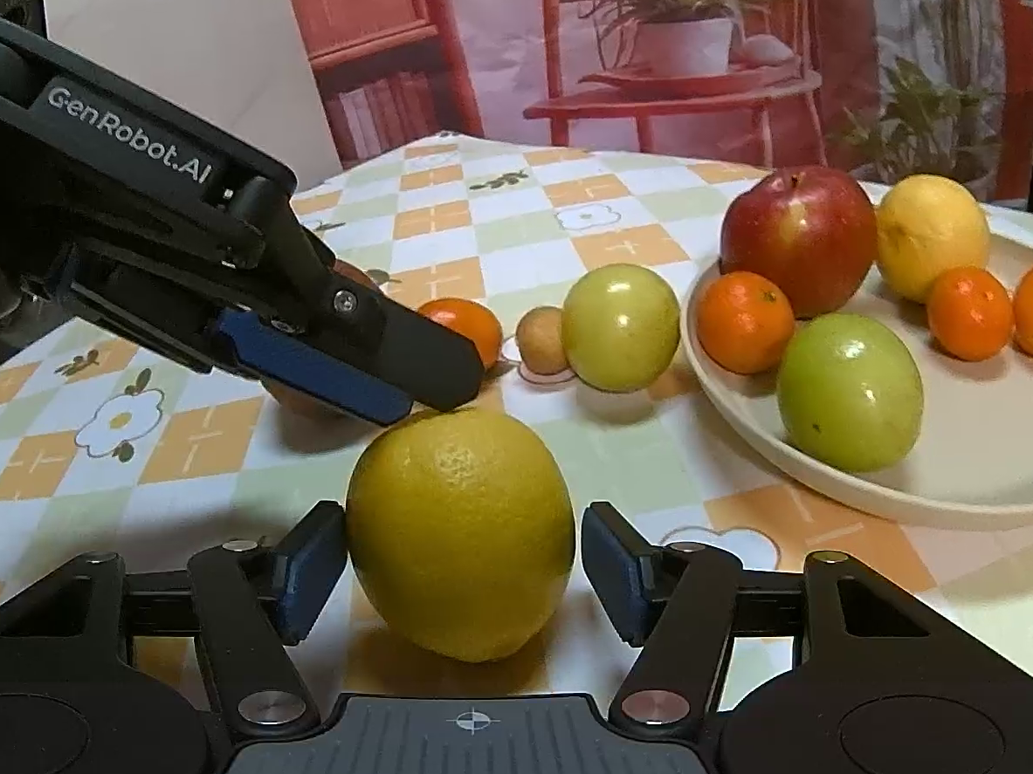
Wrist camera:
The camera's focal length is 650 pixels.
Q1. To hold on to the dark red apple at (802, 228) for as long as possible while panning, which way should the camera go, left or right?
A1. Right.

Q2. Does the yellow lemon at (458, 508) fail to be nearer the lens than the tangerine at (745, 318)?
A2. No.

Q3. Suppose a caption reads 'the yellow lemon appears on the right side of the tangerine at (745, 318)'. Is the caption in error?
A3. Yes.

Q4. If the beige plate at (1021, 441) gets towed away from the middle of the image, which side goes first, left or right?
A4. Right.

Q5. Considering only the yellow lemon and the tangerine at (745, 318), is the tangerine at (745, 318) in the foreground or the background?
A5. The background.

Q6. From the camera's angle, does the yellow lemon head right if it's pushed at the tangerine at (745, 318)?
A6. Yes.

